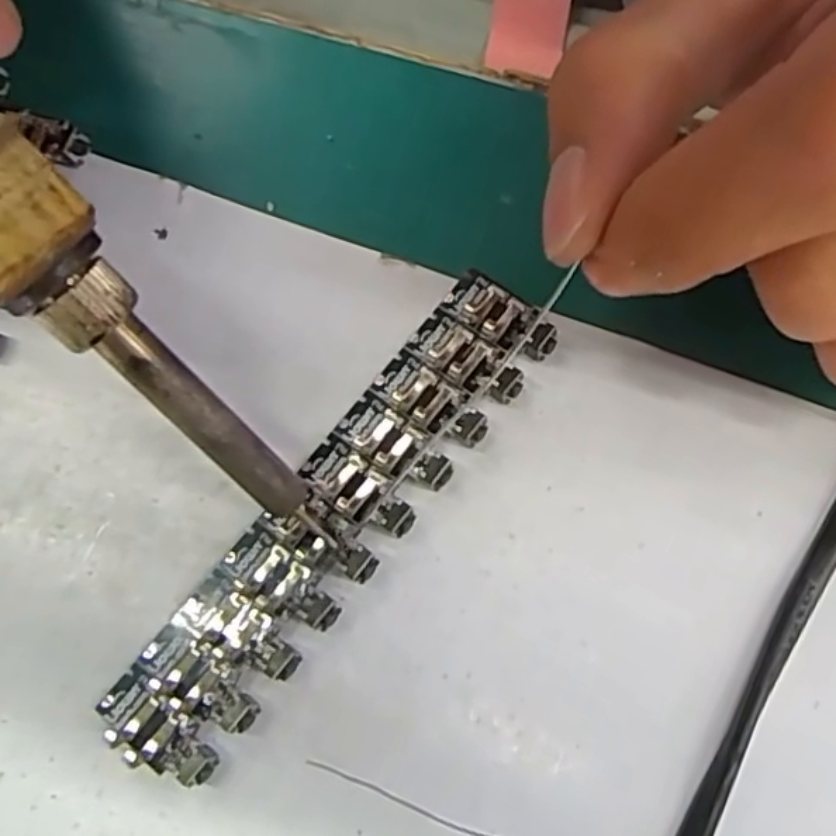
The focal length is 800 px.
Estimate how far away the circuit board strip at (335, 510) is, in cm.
15.2
